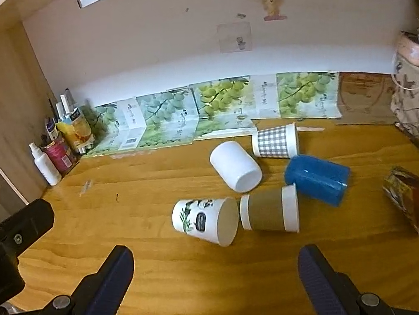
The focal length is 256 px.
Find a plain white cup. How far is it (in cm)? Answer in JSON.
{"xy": [236, 165], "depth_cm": 43.2}
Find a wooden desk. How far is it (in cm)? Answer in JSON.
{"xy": [197, 285], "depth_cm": 34.4}
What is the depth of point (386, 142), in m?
0.467
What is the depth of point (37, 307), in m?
0.344
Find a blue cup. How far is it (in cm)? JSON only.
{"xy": [317, 179], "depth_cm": 37.6}
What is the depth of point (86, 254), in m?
0.418
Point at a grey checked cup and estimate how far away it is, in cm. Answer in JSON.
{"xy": [275, 141], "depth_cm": 45.5}
